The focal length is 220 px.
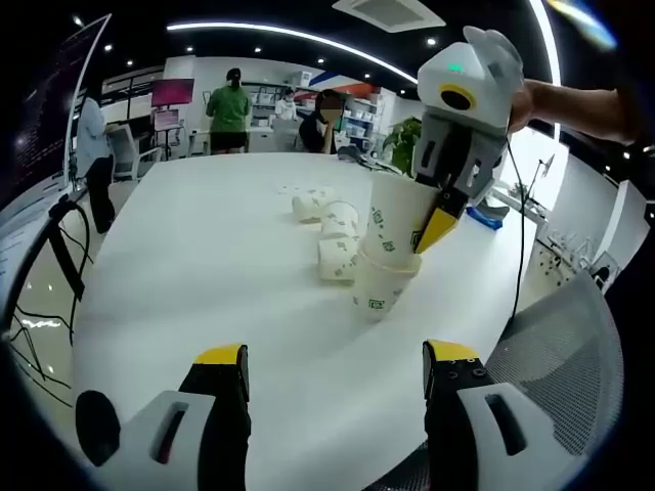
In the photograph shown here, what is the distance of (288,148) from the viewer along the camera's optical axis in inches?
104.14

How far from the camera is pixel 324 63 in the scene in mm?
3712

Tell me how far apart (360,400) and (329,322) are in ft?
0.329

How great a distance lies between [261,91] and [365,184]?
15.357 ft

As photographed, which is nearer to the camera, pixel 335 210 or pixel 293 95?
pixel 335 210

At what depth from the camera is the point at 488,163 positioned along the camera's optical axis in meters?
0.139

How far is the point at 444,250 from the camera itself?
0.453m

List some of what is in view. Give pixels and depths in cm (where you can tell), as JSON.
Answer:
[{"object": "white table", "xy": [205, 266], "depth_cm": 28.2}, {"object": "grey mesh chair", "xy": [568, 368]}]

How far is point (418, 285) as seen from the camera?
12.97 inches

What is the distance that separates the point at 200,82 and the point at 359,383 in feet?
15.913

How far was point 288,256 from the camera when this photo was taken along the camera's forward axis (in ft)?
1.113

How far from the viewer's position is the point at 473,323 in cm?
26.7

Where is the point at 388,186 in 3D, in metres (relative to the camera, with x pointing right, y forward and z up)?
(0.047, 0.177, 0.052)

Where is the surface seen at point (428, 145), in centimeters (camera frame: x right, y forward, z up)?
(8.6, 16.7, 9.1)

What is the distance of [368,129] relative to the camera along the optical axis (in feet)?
14.911

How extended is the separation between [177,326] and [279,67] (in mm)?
5423

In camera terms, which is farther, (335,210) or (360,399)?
(335,210)

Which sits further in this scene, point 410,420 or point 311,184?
point 311,184
